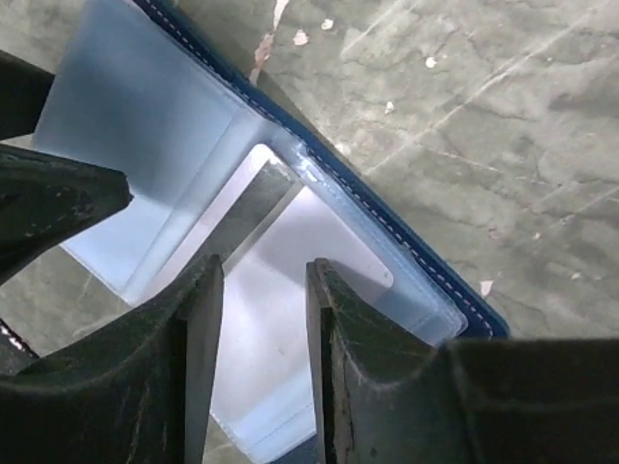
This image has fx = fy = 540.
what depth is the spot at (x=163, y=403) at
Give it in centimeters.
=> 7.7 cm from the camera.
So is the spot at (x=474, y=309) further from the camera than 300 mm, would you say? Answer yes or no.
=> no
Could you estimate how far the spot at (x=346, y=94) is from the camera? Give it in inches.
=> 5.5 in or so.
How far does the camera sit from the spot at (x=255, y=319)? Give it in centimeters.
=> About 16.9 cm from the camera.
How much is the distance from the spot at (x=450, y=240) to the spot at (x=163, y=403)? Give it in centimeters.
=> That's roughly 8.8 cm.
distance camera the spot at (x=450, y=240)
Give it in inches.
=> 5.5 in from the camera.
